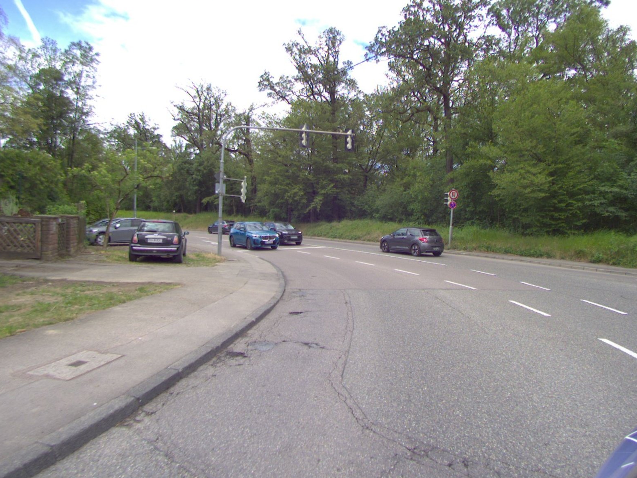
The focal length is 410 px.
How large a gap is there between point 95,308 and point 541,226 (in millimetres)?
22118

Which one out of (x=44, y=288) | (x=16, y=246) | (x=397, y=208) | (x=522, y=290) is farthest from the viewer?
(x=397, y=208)

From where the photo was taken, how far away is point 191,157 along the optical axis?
61.9m

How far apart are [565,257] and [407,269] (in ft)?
31.5

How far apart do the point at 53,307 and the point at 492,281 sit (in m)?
10.7

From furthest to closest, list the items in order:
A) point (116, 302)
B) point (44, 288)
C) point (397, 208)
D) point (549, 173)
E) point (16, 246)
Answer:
point (397, 208) > point (549, 173) > point (16, 246) > point (44, 288) > point (116, 302)

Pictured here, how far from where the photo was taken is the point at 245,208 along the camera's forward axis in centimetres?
5866

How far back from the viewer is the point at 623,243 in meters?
17.1

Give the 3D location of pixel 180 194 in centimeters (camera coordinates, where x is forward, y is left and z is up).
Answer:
(6343, 2176, 667)

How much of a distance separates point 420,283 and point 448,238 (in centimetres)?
1498

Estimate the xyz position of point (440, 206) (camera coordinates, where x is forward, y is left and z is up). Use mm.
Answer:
(34217, -10199, 2597)

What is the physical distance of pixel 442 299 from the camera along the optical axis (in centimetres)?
882

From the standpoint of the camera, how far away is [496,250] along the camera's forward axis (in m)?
22.1

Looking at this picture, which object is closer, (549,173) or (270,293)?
(270,293)

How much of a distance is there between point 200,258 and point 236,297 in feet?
24.7

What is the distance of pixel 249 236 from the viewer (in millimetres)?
23777

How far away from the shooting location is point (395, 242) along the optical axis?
72.9ft

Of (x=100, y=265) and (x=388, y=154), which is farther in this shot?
(x=388, y=154)

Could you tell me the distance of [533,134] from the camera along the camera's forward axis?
2227cm

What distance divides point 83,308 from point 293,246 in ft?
63.9

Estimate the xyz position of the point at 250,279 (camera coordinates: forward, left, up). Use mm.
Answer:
(10392, 1760, -1007)

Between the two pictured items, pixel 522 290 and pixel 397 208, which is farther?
pixel 397 208

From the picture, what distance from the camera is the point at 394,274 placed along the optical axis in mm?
13170
